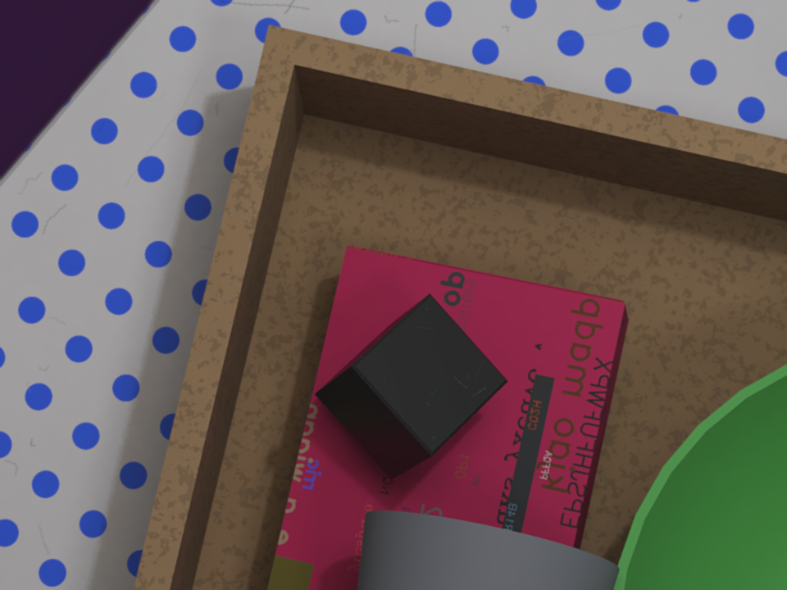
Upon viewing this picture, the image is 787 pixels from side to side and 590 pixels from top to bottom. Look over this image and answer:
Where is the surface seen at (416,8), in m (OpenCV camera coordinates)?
(0.008, -0.100, 0.685)

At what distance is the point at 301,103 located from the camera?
65.7cm

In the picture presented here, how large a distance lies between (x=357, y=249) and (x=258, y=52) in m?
0.093

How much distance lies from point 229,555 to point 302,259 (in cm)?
10.3

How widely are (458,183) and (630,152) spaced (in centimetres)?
7.5

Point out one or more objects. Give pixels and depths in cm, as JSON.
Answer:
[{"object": "cube", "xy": [411, 388], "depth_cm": 57.6}]

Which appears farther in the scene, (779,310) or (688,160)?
(779,310)

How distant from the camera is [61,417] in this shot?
0.667 m

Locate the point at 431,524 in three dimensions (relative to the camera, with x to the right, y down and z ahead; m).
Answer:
(0.011, 0.063, 0.543)

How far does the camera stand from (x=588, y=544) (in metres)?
0.659

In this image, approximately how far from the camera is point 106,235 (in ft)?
2.213

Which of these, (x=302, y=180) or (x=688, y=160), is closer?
(x=688, y=160)

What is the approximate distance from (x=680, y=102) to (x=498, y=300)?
0.365 ft

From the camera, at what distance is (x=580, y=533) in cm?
62.7

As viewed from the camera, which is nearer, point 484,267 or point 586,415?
point 586,415

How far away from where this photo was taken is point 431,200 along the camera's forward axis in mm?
673

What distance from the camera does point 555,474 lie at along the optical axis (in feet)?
2.008

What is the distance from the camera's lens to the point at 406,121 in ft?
2.136
